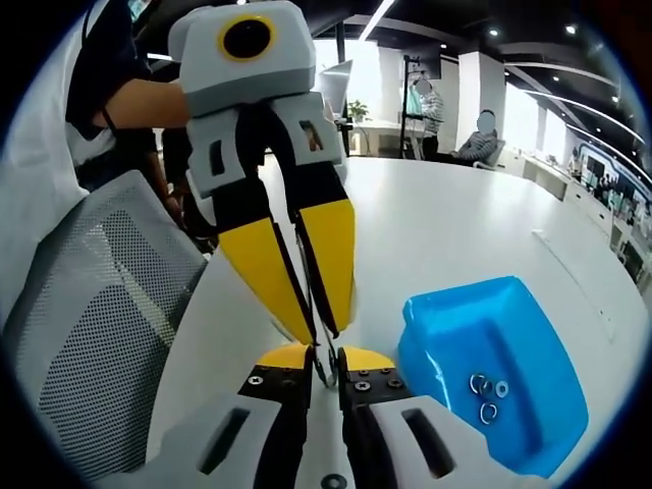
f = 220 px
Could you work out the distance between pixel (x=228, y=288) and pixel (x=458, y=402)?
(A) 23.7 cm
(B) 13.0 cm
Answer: A
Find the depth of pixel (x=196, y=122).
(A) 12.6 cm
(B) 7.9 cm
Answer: B
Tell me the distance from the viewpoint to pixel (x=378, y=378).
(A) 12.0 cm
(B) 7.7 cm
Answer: B
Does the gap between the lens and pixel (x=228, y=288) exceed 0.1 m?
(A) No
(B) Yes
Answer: B
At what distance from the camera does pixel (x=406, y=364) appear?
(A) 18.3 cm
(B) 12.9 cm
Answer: B
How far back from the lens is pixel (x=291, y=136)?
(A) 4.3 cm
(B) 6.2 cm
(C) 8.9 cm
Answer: C
